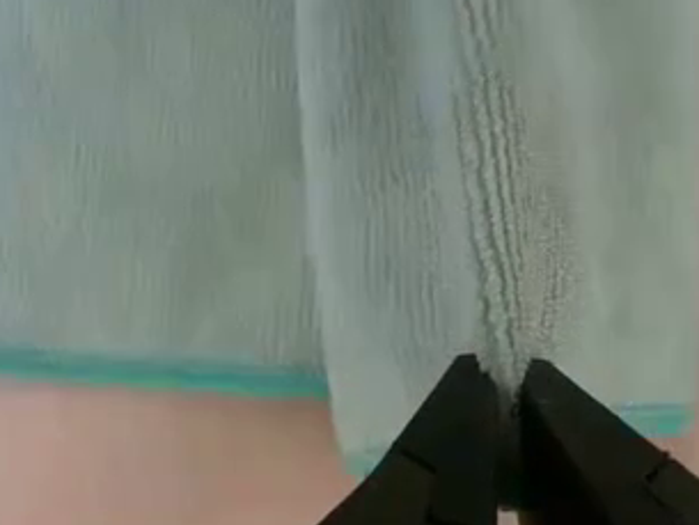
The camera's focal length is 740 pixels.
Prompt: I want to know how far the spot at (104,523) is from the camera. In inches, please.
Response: It's 6.5 inches away.

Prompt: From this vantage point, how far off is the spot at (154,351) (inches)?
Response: Roughly 6.6 inches from the viewpoint.

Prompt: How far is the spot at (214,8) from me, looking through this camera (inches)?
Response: Estimated at 6.8 inches.

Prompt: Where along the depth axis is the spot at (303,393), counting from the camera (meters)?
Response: The spot at (303,393) sits about 0.165 meters away.

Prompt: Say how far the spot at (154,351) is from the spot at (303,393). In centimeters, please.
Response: 3.3 centimeters

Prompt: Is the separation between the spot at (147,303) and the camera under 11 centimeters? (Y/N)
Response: N.

